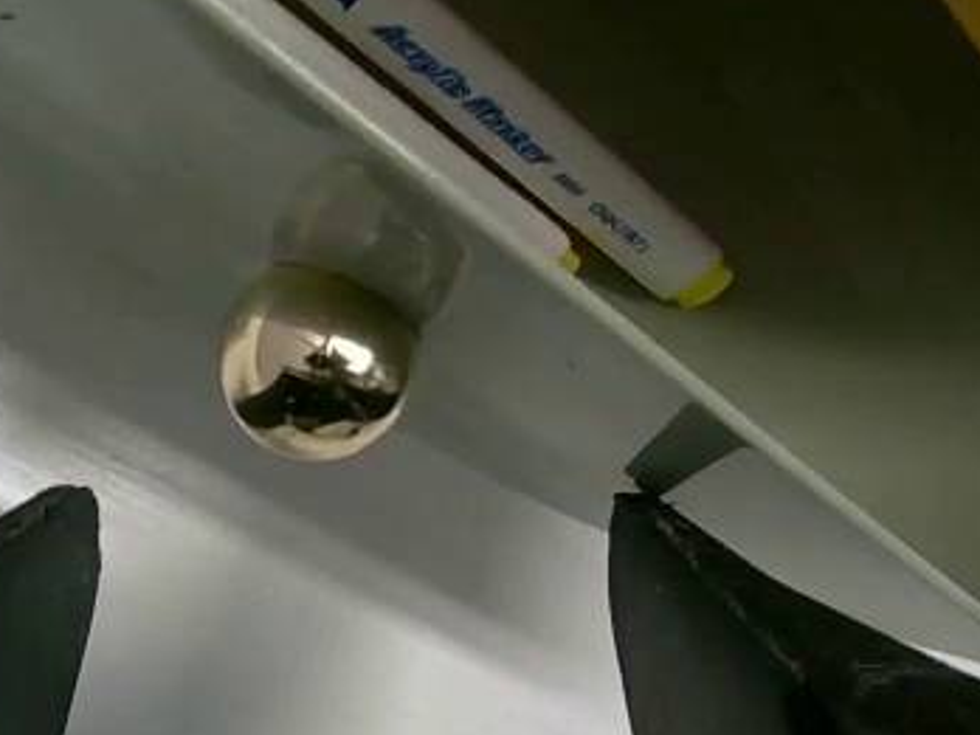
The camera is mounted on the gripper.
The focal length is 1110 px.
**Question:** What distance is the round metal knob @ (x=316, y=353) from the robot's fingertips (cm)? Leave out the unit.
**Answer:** 3.7

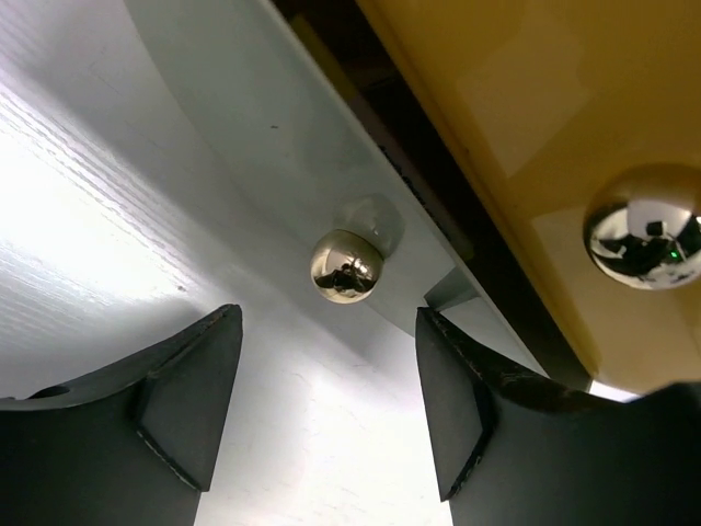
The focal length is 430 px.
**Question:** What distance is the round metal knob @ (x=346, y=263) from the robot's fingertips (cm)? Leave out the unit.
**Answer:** 2.2

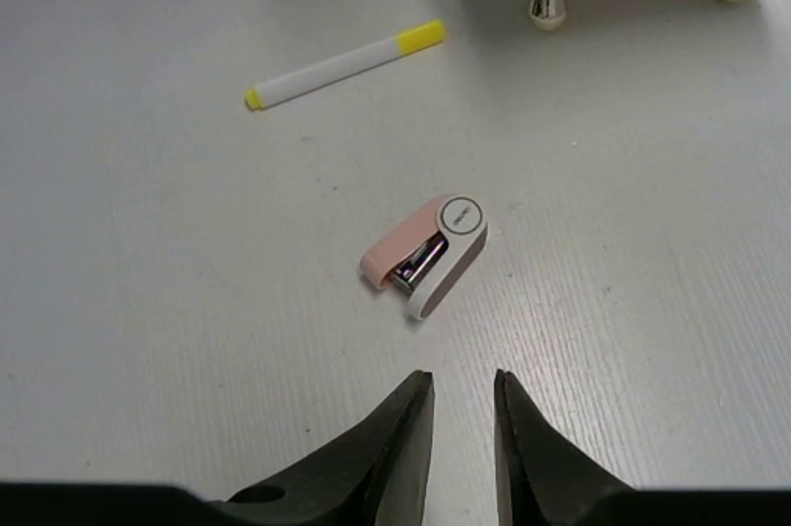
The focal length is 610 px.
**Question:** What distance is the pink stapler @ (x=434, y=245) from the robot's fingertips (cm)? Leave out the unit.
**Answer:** 16.6

